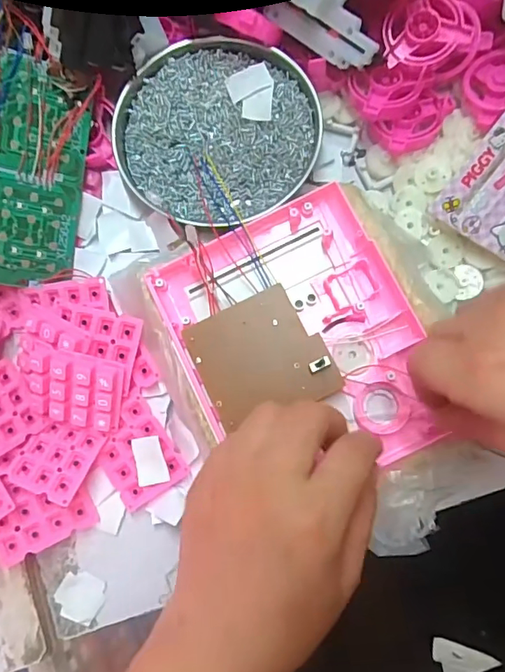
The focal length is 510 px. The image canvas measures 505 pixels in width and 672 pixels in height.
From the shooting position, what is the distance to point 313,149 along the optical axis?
0.336 m

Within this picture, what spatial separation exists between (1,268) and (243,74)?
0.207m

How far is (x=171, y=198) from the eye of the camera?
347mm

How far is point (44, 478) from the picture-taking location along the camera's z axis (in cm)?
30.9

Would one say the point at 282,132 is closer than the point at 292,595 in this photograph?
No

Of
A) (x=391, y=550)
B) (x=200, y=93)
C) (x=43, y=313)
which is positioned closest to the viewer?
(x=391, y=550)

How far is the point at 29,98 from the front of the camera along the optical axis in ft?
1.055

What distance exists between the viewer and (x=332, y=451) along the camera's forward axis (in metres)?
0.228

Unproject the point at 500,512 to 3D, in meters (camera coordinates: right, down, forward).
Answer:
(0.185, 0.132, 0.377)

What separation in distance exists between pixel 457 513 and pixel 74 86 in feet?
1.331

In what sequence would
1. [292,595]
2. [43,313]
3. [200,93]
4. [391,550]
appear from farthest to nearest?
[200,93] > [43,313] > [391,550] > [292,595]

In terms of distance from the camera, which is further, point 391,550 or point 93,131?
point 93,131

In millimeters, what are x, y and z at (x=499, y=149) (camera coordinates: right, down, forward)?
(152, -115, 311)

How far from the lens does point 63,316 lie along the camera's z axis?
0.319 m

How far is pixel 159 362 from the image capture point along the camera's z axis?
1.037 feet

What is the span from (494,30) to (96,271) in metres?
0.312

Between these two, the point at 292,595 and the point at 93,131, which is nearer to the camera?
the point at 292,595

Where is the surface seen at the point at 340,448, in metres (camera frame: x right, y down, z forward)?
(0.040, 0.051, 0.229)

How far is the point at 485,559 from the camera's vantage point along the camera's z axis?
0.370 m

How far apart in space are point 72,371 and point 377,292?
0.190m

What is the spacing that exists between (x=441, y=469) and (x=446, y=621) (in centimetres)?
13.2

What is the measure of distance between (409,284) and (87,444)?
223 millimetres

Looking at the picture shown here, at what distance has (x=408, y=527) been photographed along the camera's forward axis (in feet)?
0.940
